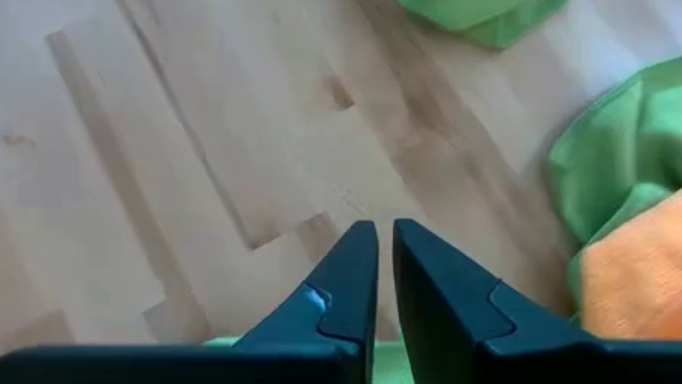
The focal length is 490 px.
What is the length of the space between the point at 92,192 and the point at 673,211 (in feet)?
0.92

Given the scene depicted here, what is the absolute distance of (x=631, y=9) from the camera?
0.31 m

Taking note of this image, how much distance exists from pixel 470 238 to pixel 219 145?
14.2cm

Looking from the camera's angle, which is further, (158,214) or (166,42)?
(166,42)

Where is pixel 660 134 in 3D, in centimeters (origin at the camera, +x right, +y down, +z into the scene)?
(17.9, -3.2, 26.8)

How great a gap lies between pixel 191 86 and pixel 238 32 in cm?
4.2

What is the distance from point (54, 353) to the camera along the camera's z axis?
3.5 cm

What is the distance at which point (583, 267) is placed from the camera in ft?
0.77

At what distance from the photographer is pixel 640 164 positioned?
0.875ft

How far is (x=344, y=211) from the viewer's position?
25.7 cm

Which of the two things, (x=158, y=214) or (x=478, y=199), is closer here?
(x=158, y=214)

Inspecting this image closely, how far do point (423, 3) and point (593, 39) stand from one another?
121mm

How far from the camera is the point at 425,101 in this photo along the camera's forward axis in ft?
0.91

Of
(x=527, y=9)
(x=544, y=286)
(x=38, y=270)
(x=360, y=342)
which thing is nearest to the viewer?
(x=360, y=342)

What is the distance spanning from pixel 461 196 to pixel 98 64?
0.683 ft

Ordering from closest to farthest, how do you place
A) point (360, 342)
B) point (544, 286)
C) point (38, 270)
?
point (360, 342)
point (38, 270)
point (544, 286)

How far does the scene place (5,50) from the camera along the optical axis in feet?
0.83

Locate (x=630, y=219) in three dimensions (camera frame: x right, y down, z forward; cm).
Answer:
(14.7, 1.4, 24.5)

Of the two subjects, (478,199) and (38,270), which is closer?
(38,270)

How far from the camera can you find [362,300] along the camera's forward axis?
0.229 feet

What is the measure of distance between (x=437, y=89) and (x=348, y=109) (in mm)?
54

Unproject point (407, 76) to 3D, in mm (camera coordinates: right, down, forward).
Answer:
(38, -67, 280)

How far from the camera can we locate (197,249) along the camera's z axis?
0.797 feet
